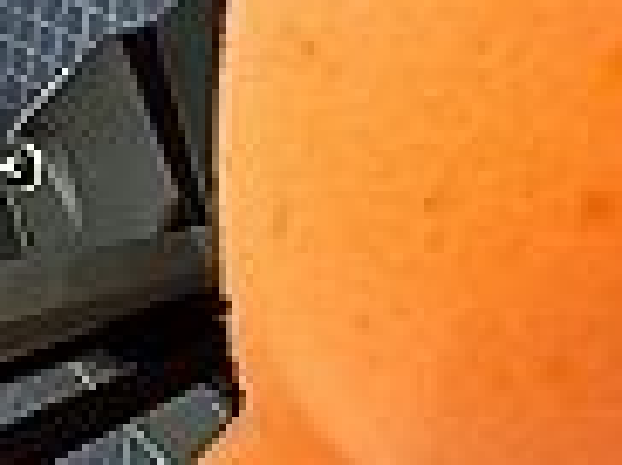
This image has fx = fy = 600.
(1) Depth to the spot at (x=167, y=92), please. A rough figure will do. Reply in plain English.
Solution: Around 0.61 m.
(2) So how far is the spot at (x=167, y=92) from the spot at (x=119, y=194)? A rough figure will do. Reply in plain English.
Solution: I'd say 0.11 m.
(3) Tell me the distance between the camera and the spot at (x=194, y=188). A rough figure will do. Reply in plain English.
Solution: It's roughly 0.59 m from the lens.
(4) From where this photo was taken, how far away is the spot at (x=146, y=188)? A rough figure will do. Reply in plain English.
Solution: Somewhere near 0.58 m.
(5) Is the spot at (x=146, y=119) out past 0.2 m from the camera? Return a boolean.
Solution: True
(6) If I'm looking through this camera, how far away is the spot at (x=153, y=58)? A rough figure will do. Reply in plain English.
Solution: Around 0.62 m.
